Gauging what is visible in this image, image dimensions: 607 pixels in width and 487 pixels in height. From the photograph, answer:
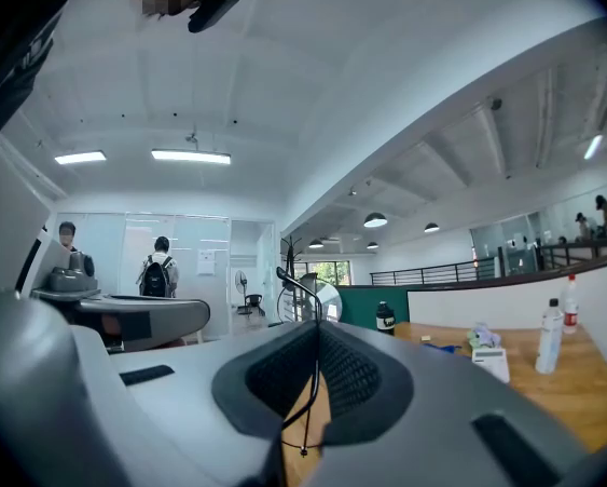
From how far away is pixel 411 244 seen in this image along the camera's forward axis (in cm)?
502.7

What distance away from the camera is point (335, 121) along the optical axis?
1.692m

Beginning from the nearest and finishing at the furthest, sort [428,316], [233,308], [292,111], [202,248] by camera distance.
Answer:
[428,316] → [292,111] → [202,248] → [233,308]

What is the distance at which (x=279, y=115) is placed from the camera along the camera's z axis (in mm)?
2186

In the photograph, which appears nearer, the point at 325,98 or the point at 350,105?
the point at 350,105

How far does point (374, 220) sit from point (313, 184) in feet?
5.185

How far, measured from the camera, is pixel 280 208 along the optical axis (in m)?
3.470

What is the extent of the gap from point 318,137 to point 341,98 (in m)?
0.623

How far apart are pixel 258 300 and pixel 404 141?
472.1cm

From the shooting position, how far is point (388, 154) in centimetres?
119.0

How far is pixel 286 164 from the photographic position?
3.233 meters

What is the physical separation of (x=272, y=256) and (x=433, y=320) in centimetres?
302.0

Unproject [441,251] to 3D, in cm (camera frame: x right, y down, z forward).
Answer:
(434.2, 24.8, 409.2)

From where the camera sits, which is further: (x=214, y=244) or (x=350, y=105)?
(x=214, y=244)

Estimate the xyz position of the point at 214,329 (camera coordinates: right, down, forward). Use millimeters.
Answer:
(-1632, 1537, 2568)

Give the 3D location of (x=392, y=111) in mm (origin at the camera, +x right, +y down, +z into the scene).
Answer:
(692, -1065, 967)

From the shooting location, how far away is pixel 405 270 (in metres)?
5.151

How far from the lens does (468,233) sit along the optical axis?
3323 mm

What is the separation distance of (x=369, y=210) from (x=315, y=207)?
3442 mm

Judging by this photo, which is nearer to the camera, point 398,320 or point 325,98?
point 398,320

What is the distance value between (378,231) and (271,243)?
183.63 inches

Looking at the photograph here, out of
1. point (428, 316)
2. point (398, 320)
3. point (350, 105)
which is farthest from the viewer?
point (350, 105)

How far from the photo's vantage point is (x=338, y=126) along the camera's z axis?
165.8 centimetres
